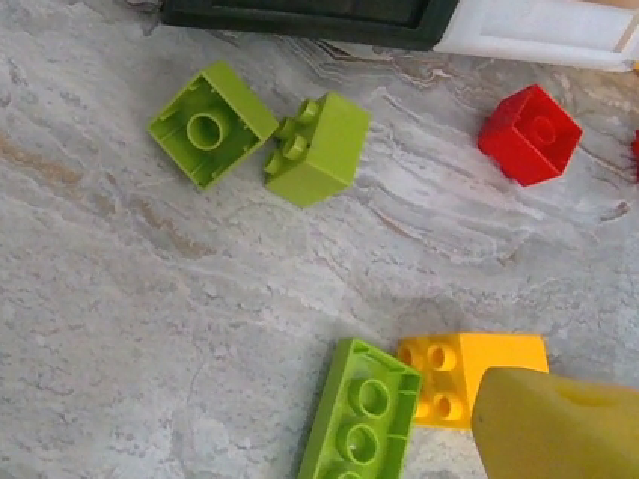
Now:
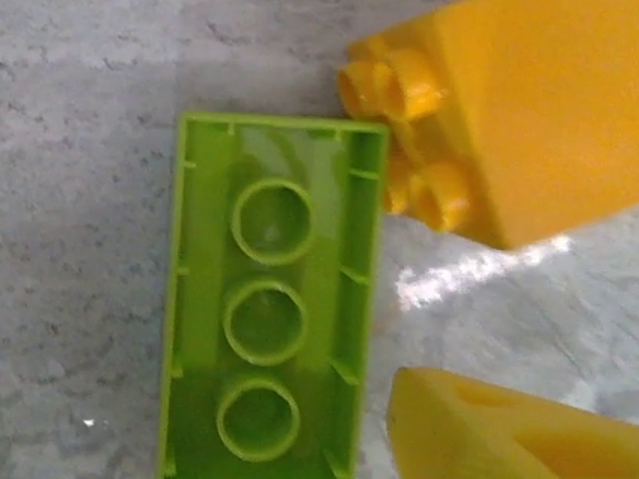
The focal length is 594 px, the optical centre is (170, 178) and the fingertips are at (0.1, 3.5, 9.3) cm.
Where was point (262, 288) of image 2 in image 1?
[364, 427]
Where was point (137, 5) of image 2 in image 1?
[327, 287]
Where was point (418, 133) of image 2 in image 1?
[434, 381]
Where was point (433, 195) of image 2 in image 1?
[447, 400]
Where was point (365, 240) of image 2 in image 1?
[406, 421]
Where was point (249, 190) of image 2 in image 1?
[367, 380]
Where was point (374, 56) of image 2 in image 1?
[420, 345]
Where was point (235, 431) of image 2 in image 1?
out of view
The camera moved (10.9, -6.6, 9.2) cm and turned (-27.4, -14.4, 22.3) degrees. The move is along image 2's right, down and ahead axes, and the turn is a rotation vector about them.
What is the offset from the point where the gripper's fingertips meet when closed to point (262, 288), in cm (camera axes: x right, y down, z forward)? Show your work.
Same point in image 1: (364, 427)
Lens distortion: small
With the camera's turn undone = (364, 427) rotated by (27.4, 14.4, -22.3) degrees = (565, 18)
Parallax in x = 565 - 262 = 303 px
Pixels from centre = 565 - 170 = 395 px
Depth = (focal length * move right - pixels from centre * move ahead) / parallax = (594 * 10.9 - 395 * 9.2) / 303 = (6474.6 - 3634) / 303 = 2840.6 / 303 = 9.4 cm
Right of the camera = (x - centre x) * depth / focal length = (262 - 170) * 9.4 / 594 = 1.5 cm
Down from the camera = (y - centre y) * depth / focal length = (288 - 178) * 9.4 / 594 = 1.7 cm
Offset = (right, down, depth) - fingertips = (1.5, 1.7, 9.4) - (0.1, 3.5, 9.3) = (1.4, -1.8, 0.1) cm
Between the fingers? maybe
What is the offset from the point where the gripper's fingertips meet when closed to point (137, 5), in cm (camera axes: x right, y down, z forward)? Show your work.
Same point in image 1: (327, 287)
Lens distortion: small
With the camera's turn undone = (327, 287) rotated by (27.4, 14.4, -22.3) degrees = (491, -117)
Parallax in x = 491 - 137 = 354 px
Pixels from centre = 491 - 170 = 321 px
Depth = (focal length * move right - pixels from centre * move ahead) / parallax = (594 * 10.9 - 321 * 9.2) / 354 = (6474.6 - 2953.2) / 354 = 3521.4 / 354 = 9.9 cm
Right of the camera = (x - centre x) * depth / focal length = (137 - 170) * 9.9 / 594 = -0.5 cm
Down from the camera = (y - centre y) * depth / focal length = (5 - 178) * 9.9 / 594 = -2.9 cm
Offset = (right, down, depth) - fingertips = (-0.5, -2.9, 9.9) - (0.1, 3.5, 9.3) = (-0.6, -6.4, 0.6) cm
Between the fingers? no
